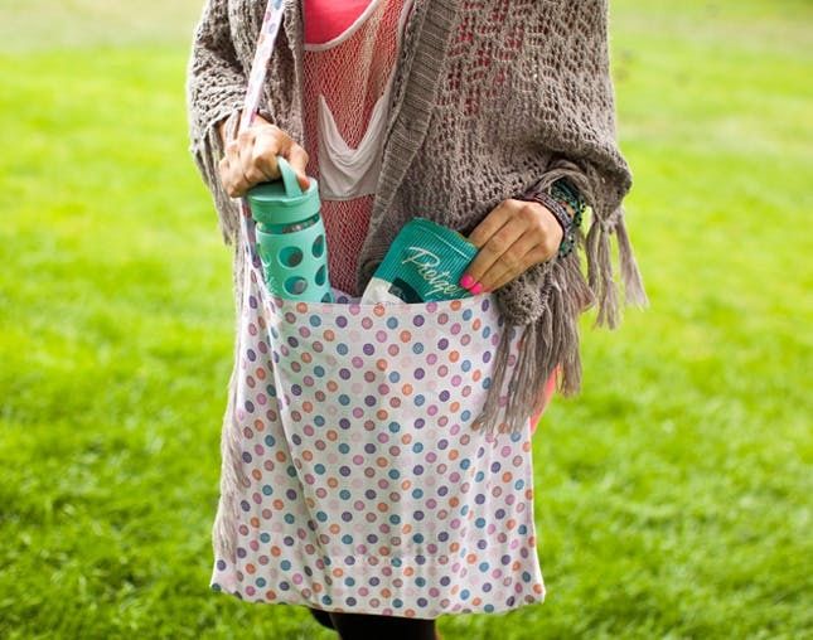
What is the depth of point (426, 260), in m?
2.33
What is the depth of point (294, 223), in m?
2.25
